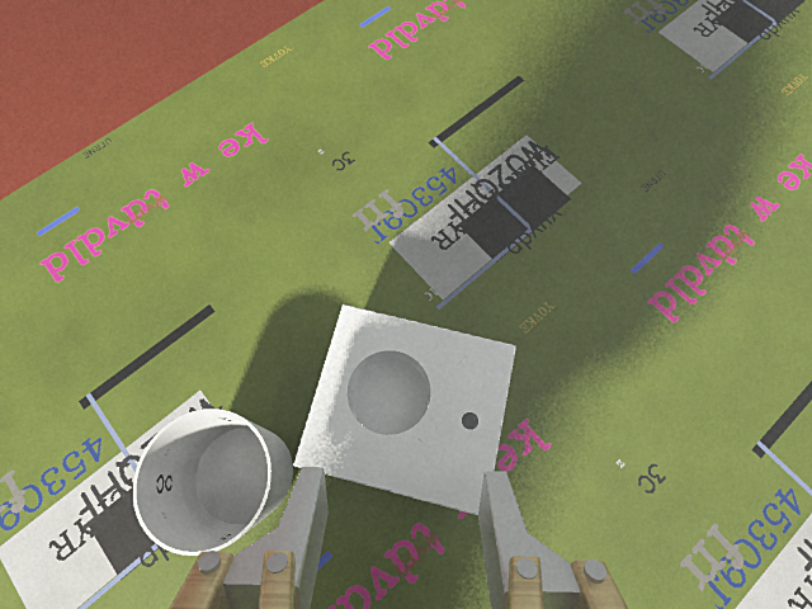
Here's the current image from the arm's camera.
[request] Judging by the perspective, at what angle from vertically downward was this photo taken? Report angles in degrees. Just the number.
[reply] 18
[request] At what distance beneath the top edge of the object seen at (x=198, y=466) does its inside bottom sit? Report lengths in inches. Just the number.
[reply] 1.5
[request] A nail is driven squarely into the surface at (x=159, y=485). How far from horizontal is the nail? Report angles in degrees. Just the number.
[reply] 5
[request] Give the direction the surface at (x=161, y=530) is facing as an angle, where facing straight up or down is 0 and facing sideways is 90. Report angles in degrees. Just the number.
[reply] 85
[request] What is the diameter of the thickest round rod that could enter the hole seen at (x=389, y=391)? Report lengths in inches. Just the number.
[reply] 1.2
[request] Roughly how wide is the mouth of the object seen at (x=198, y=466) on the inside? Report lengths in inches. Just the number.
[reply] 1.7
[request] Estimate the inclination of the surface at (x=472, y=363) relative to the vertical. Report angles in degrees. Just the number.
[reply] 90
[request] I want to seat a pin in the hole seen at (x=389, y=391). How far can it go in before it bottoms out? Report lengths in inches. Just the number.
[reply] 0.6
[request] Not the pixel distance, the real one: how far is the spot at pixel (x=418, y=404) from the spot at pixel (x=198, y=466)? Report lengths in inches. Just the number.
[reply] 3.7
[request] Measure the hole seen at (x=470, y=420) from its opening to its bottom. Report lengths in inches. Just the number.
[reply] 0.4
